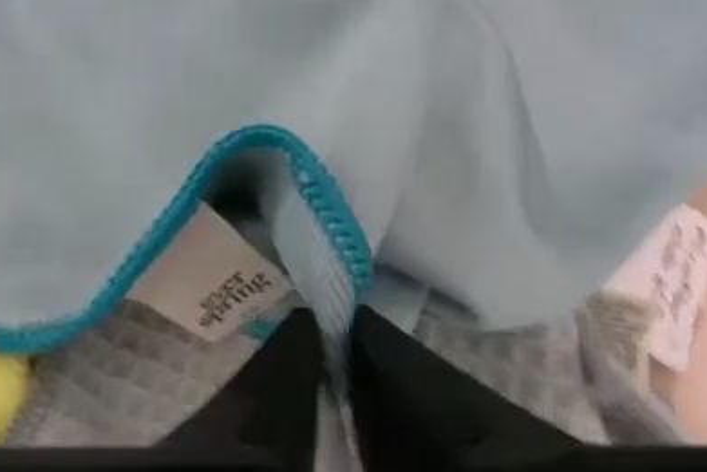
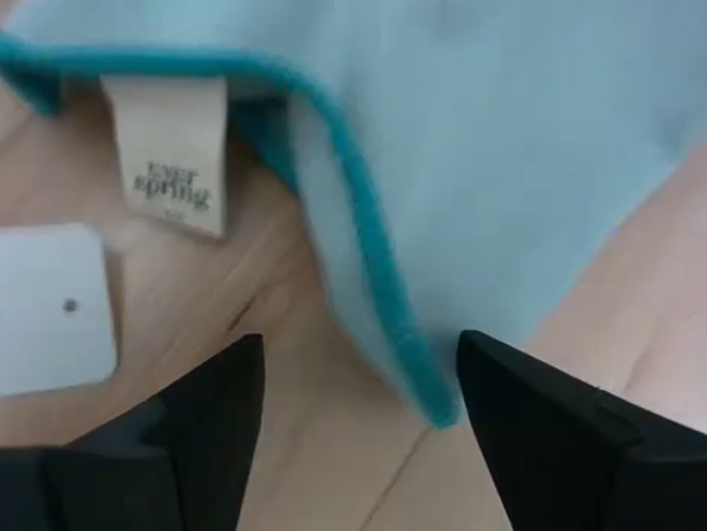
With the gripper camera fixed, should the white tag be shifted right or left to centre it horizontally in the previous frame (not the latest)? right
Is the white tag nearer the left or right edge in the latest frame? left
